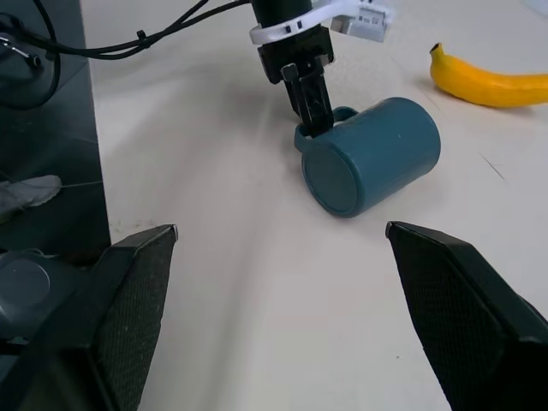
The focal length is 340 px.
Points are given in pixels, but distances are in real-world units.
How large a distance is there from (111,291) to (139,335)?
0.046 feet

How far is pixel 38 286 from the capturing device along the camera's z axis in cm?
36.8

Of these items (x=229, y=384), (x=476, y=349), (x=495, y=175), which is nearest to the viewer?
(x=476, y=349)

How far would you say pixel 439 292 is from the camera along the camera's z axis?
0.07 m

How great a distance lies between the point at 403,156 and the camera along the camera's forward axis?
0.842 feet

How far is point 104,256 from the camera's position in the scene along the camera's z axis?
0.243ft

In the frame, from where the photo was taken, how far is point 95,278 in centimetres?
6.6

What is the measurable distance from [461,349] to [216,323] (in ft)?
0.61

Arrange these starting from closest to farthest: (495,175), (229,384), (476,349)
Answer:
(476,349)
(229,384)
(495,175)

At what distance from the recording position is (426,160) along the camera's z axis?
0.27m

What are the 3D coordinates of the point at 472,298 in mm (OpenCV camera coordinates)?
(39, 18, 64)

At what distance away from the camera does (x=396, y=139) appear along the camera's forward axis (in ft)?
0.84

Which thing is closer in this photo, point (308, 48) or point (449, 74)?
point (308, 48)

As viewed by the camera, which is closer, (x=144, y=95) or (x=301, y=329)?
(x=301, y=329)

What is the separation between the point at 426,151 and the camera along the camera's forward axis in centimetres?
26.5

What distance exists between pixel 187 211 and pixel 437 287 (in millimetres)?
228

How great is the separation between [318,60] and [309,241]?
5.57 inches

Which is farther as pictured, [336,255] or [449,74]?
[449,74]

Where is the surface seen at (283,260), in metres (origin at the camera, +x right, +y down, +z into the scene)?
(0.011, 0.043, 0.260)

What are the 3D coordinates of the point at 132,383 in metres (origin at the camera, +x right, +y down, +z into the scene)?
(-0.028, 0.036, 0.067)

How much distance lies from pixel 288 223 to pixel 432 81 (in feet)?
0.99

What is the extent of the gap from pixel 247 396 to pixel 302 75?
0.23 meters

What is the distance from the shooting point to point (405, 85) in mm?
425
